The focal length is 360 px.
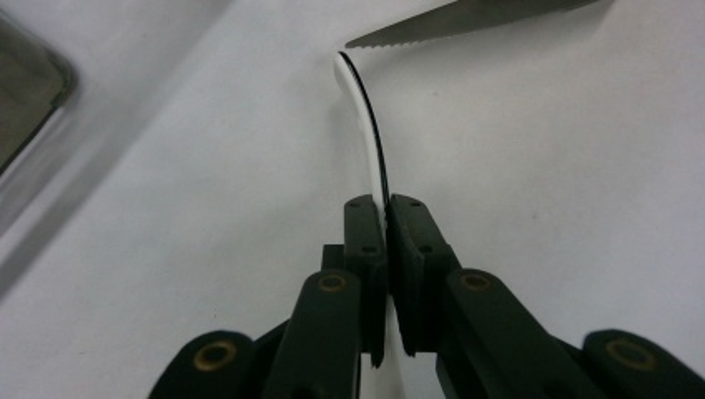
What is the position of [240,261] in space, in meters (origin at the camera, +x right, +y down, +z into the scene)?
(-0.037, 0.021, 0.122)

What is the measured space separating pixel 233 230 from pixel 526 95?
115 mm

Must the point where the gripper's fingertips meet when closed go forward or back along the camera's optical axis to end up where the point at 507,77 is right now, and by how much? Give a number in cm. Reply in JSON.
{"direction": "forward", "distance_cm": 1.8}

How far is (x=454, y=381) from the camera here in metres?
0.066

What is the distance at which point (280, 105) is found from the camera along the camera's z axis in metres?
0.126

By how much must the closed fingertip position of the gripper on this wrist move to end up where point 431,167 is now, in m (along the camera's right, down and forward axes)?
(0.018, -0.018, 0.015)

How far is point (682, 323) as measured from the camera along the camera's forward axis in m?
0.129

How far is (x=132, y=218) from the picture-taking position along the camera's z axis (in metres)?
0.121

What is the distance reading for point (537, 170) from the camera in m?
0.129

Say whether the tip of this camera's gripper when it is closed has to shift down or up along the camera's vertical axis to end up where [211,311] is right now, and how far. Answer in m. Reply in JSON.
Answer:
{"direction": "down", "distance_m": 0.031}

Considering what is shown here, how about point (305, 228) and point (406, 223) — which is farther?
point (305, 228)

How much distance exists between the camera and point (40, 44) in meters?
0.121

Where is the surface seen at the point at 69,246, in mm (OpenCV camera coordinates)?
(-94, 16, 119)

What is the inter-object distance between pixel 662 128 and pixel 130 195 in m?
0.192

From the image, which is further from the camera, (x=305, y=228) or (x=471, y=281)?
(x=305, y=228)

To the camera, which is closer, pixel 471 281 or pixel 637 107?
pixel 471 281

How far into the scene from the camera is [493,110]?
130 mm

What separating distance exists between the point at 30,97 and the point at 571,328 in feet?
0.634

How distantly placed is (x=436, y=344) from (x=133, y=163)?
0.111 metres

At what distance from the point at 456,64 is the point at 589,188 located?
6.6 cm

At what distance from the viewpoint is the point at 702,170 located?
0.435 feet

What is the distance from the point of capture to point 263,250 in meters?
0.123

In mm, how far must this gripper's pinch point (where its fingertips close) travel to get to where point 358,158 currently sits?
26

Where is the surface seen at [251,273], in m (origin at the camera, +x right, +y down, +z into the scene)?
(-0.033, 0.025, 0.122)

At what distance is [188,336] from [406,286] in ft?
0.271
